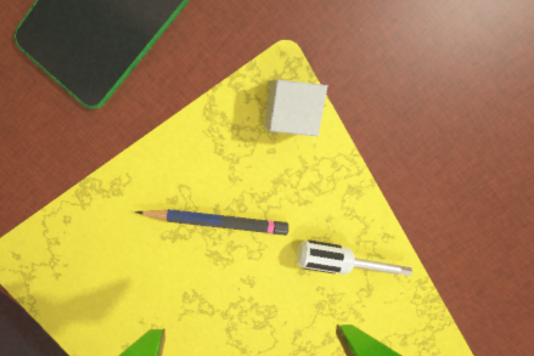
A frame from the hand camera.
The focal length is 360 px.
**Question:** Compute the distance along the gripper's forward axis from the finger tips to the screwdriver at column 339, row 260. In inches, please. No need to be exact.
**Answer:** 5 in along the approach axis.

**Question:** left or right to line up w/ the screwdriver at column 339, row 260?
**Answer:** The screwdriver at column 339, row 260? right.

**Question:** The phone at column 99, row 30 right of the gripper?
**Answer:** No

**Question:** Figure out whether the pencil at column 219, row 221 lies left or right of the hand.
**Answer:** Hmm, left.

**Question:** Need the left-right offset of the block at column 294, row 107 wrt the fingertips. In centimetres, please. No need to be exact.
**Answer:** 3 cm to the right, more or less.

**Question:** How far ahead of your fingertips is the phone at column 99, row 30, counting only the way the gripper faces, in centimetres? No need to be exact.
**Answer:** Roughly 13 cm ahead of the tips.

